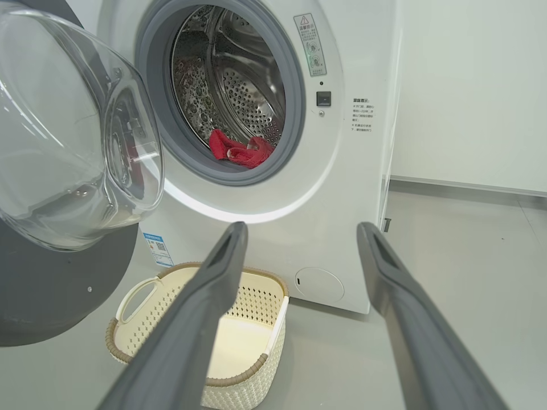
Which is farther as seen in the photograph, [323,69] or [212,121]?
[212,121]

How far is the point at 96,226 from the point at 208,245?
33.3 cm

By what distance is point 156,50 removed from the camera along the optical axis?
512 mm

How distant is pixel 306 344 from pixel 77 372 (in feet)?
1.49

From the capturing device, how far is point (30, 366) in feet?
1.82

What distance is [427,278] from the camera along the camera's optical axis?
67.2 cm

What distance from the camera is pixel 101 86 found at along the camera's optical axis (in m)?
0.34

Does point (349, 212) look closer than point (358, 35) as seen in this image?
No

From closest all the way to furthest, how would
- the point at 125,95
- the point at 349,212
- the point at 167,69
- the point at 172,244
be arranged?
the point at 125,95 → the point at 349,212 → the point at 167,69 → the point at 172,244

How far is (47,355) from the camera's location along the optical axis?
0.58m

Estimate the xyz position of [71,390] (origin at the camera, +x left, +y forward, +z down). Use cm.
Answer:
(37.9, 50.2, 34.6)

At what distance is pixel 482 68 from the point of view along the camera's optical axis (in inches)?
30.76

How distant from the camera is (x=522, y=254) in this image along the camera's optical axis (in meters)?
0.71

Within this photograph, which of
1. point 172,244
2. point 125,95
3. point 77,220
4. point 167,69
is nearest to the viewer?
point 77,220

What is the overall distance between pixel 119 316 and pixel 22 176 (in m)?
0.30

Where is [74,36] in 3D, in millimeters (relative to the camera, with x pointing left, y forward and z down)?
(217, 323, -185)

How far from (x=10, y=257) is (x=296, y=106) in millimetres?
374

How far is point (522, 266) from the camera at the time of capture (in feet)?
2.20

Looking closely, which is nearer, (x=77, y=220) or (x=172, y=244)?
(x=77, y=220)

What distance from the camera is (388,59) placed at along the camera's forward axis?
0.34 m

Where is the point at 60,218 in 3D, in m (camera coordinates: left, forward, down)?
(0.213, 0.286, 0.014)

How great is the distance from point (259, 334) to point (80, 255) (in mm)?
364

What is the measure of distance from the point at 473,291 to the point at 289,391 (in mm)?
493
